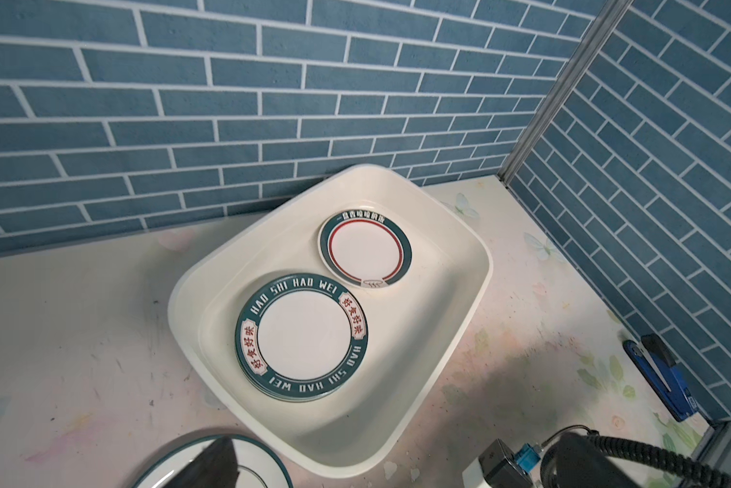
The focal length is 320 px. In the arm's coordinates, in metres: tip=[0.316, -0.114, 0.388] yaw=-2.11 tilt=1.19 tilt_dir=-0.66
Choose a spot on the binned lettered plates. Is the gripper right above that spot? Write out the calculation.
Binned lettered plates: pixel (302, 340)
Going straight down, the gripper lands: below the image
Offset right in the image ~ -0.029 m
Offset up in the image ~ 0.202 m
Image right, in the arm's axes = (cos(yaw), sin(yaw)) = (cos(-2.11), sin(-2.11)) = (-0.513, -0.858)
Image up, in the arm's axes = (-sin(yaw), cos(yaw)) = (0.858, -0.513)
Move = offset right * image right + offset up * image up = -0.029 * (-0.513, -0.858) + 0.202 * (0.858, -0.513) = (0.188, -0.079) m
Goal = tip + move = (0.316, -0.114) + (0.188, -0.079) = (0.504, -0.193) m
Length of the move = sqrt(0.188**2 + (-0.079)**2) = 0.204 m
Lined up (within 0.02 m)? 0.204 >= 0.02, so no
